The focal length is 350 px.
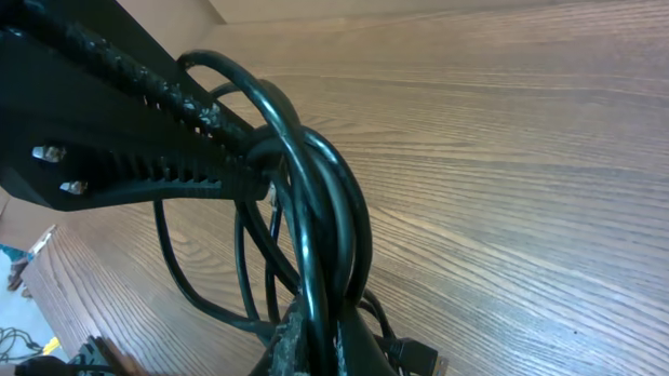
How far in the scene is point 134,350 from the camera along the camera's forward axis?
1.754 ft

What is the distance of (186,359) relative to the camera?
48.4 centimetres

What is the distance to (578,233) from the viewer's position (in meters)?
0.345

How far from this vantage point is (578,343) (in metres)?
0.305

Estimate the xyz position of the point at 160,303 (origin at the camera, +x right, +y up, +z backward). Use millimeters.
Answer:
(-279, -185, -560)

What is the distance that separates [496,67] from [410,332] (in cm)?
37.4

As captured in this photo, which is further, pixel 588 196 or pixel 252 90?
pixel 588 196

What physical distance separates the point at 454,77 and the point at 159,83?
49.1 cm

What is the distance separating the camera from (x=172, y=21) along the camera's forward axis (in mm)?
934

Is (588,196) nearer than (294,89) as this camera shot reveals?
Yes

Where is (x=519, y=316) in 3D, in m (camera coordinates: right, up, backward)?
(0.177, -0.123, -0.334)

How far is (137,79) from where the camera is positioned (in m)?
0.100

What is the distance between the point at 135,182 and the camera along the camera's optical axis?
12.2 cm

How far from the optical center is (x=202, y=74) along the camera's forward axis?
2.937 ft

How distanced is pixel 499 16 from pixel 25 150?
611 mm

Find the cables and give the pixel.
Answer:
[339, 199]

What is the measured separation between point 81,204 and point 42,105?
0.049 meters

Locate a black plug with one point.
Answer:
[416,356]

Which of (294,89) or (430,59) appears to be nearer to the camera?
(430,59)
